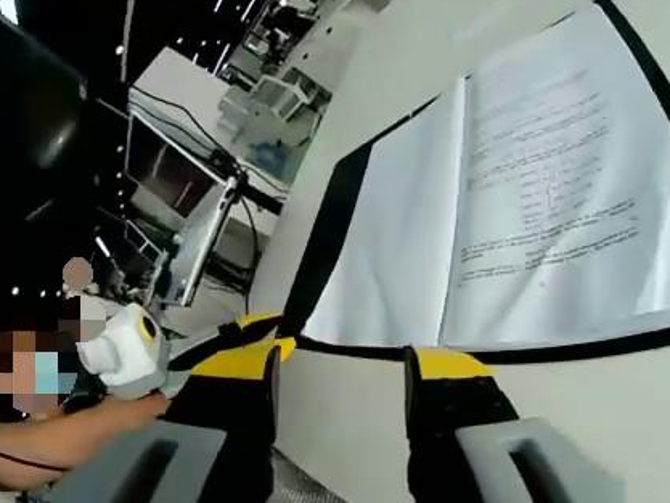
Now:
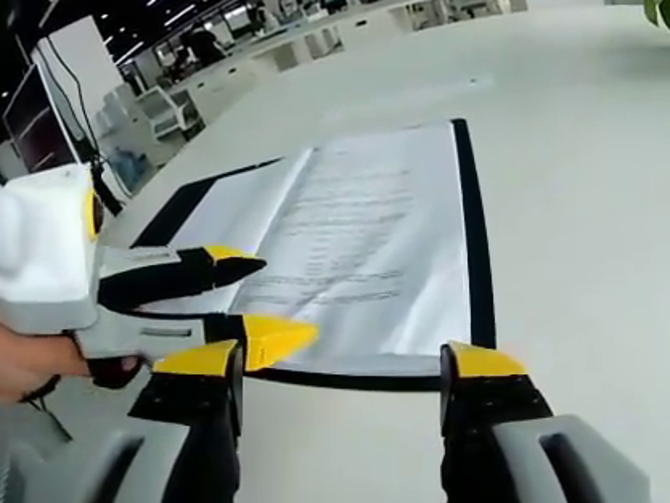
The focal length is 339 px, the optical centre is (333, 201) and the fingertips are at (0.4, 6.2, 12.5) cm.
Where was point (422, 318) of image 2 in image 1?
out of view
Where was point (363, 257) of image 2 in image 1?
[582, 193]
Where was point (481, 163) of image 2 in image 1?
[650, 43]
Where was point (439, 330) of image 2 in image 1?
out of view
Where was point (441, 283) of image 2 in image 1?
out of view
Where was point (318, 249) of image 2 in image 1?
[528, 196]
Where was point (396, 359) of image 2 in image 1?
[653, 316]
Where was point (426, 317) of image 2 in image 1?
out of view
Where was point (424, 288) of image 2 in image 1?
[664, 218]
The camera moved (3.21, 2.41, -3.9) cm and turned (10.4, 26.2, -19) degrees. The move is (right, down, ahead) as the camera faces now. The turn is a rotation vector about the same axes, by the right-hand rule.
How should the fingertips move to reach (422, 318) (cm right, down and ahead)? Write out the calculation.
Match in image 1: out of view, so can't triangulate
Depth by eye ≈ 18.6 cm
Right of the camera ≈ 5.2 cm
Down from the camera ≈ 6.9 cm
From the fingertips = (right, down, depth) - fingertips = (5.2, 6.9, 18.6) - (0.4, 6.2, 12.5) = (4.8, 0.7, 6.1) cm
Between the fingers? no
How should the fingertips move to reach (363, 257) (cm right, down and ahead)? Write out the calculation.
Match in image 1: (582, 193)
Lens distortion: too large to triangulate
Depth by eye ≈ 25.1 cm
Right of the camera = (x - centre x) * depth / focal length = (363 - 333) * 25.1 / 339 = 2.2 cm
Down from the camera = (y - centre y) * depth / focal length = (257 - 201) * 25.1 / 339 = 4.1 cm
From the fingertips = (right, down, depth) - fingertips = (2.2, 4.1, 25.1) - (0.4, 6.2, 12.5) = (1.8, -2.1, 12.6) cm
Between the fingers? no
